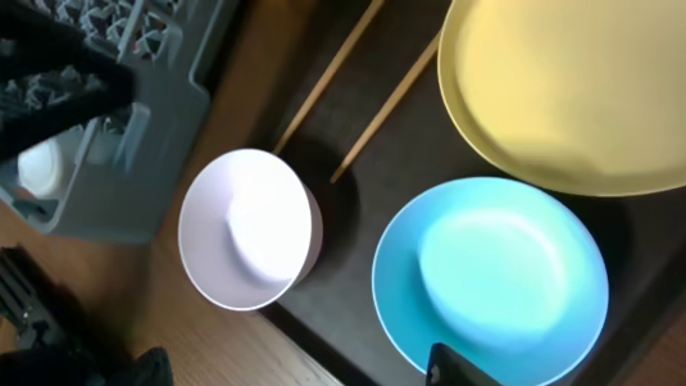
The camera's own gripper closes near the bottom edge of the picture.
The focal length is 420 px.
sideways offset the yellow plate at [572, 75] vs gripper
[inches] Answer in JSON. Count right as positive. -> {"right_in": 6.7}
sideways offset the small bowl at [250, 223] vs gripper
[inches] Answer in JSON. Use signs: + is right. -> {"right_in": -1.4}
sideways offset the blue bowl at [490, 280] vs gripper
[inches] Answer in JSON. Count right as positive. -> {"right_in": 5.0}
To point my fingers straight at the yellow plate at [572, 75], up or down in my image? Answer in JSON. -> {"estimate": "up"}
